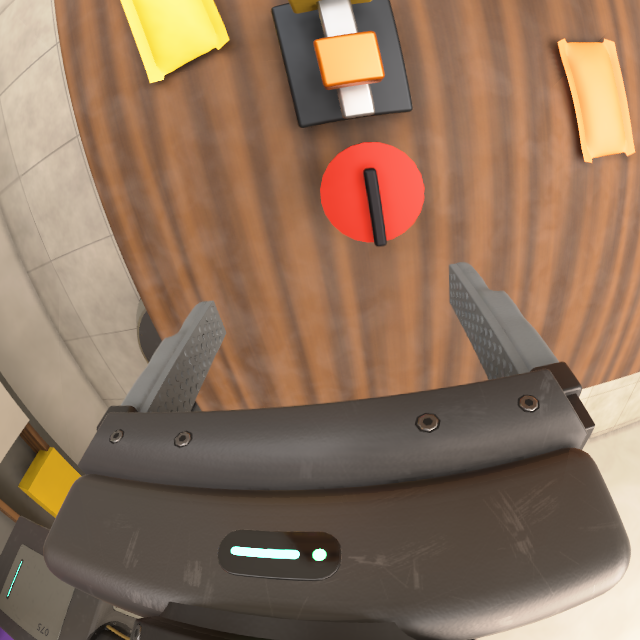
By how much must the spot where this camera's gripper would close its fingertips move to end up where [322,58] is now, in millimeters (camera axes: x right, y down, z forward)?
(-3, -153, 10)

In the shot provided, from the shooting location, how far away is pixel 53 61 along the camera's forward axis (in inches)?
28.47

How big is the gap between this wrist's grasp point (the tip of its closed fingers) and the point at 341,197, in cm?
12.2

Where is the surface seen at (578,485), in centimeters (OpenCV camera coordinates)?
(4.1, 2.6, 3.6)

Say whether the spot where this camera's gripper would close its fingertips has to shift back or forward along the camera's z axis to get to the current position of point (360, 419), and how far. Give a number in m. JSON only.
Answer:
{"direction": "back", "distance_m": 0.091}

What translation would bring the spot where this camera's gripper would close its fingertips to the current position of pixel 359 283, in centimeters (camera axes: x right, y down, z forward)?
(3.8, -3.0, 20.2)

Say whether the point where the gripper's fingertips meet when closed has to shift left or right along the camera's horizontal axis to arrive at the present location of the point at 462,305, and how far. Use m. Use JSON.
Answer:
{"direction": "right", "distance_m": 0.052}

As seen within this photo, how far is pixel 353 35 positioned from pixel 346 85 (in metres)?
0.036

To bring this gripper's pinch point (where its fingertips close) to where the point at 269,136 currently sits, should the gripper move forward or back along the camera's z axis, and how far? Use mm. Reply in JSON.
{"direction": "forward", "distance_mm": 123}

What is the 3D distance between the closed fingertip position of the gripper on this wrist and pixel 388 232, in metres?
0.127

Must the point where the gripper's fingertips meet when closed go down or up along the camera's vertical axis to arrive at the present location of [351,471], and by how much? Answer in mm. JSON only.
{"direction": "down", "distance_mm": 35}

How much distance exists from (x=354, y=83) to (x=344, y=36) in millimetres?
33

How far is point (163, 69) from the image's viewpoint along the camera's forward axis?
0.753 feet

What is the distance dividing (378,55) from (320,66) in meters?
0.037

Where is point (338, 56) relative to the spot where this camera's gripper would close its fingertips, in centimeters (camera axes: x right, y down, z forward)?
(0.7, -15.4, 0.8)

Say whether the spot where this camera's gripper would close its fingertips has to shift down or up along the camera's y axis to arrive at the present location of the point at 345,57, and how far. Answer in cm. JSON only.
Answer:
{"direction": "up", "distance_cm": 15.3}

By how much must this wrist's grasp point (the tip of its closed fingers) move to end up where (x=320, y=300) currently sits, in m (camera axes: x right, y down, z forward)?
(-0.004, -0.012, 0.217)

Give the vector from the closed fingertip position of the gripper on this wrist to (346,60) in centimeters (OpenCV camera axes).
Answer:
(1.2, -15.1, 1.0)

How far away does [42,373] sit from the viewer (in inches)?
51.58

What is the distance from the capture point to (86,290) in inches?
51.25
